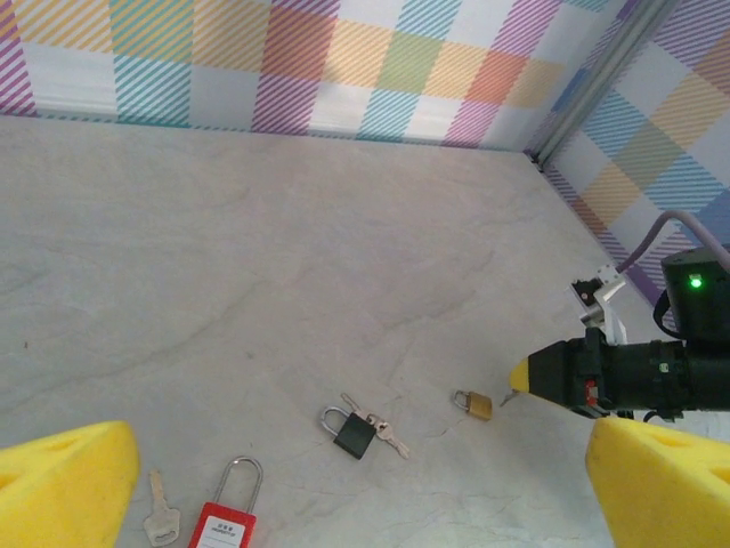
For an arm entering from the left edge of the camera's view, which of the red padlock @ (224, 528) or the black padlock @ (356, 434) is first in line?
the red padlock
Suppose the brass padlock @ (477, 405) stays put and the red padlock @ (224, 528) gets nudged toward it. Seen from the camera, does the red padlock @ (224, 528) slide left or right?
right
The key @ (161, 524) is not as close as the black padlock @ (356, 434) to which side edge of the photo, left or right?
right
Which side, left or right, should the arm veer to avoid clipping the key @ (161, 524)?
right
